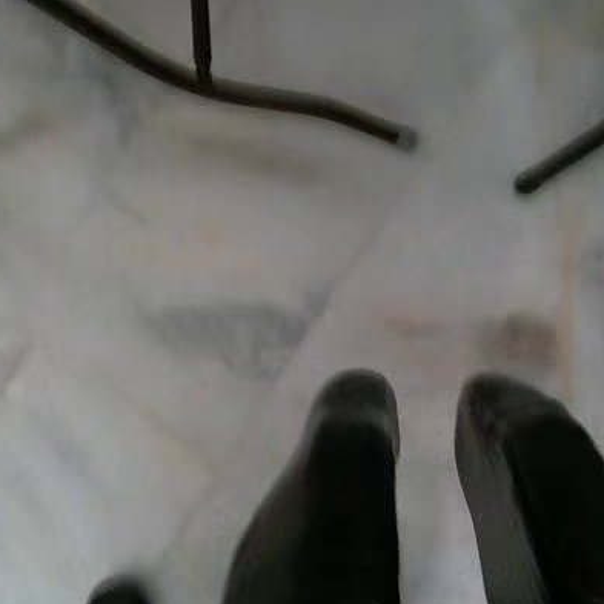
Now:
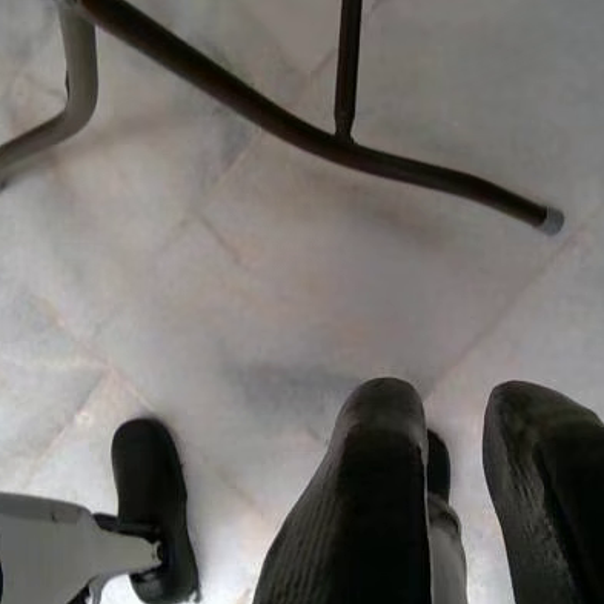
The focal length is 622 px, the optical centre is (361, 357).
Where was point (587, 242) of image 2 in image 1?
[442, 154]
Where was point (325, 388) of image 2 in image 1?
[233, 318]
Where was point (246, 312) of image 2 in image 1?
[154, 266]
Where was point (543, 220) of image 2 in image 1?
[398, 137]
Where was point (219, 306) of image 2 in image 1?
[128, 265]
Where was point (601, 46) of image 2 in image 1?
out of view
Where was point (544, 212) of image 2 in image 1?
[397, 132]
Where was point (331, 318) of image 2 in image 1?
[230, 257]
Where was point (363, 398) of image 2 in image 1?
on the gripper
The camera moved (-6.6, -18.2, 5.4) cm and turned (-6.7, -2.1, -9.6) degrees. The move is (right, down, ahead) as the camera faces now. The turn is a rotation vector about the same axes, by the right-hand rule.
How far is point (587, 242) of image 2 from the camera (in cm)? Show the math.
Same point in image 1: (442, 154)
Lens distortion: small
With the camera's turn undone = (442, 154) rotated by (6.7, 2.1, 9.6) degrees = (510, 88)
Parallax in y = 88 - 242 = -154 px
Pixels from centre = 88 - 357 = -269 px
Depth = (focal length · move down - pixels from centre · move ahead) / parallax = (622 · (-18.2) - (-269) · 5.4) / (-154) = (-11320.4 - (-1452.6)) / (-154) = -9867.8 / (-154) = 64.1 cm
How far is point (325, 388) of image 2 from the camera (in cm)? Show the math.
Same point in image 1: (233, 318)
Lens distortion: small
With the camera's turn undone = (233, 318) rotated by (6.7, 2.1, 9.6) degrees = (269, 226)
Parallax in y = 226 - 388 = -162 px
Pixels from centre = 226 - 357 = -131 px
Depth = (focal length · move down - pixels from centre · move ahead) / parallax = (622 · (-18.2) - (-131) · 5.4) / (-162) = (-11320.4 - (-707.4)) / (-162) = -10613 / (-162) = 65.5 cm
